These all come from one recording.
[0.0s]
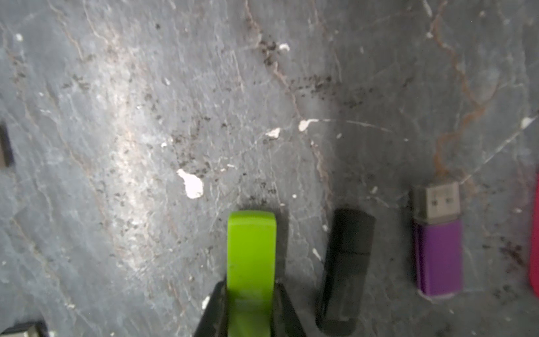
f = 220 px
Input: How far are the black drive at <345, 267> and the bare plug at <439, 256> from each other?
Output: 4 cm
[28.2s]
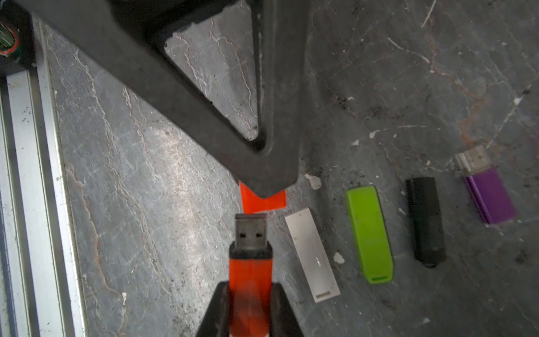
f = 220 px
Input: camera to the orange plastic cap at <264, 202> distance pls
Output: 9 cm
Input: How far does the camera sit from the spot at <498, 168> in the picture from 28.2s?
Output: 16 cm
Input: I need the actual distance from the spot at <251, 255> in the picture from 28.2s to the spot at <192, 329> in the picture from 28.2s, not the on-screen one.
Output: 12 cm
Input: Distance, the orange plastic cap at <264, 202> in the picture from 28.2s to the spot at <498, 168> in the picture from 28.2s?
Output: 17 cm
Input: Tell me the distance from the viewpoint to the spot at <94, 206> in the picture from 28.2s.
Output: 17 cm
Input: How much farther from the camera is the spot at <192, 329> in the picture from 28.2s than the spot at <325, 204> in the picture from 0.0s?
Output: 6 cm
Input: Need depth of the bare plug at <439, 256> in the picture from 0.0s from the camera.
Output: 10 cm
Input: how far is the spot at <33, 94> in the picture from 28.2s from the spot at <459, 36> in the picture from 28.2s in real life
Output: 34 cm
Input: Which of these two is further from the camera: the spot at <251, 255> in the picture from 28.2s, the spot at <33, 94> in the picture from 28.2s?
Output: the spot at <33, 94> in the picture from 28.2s
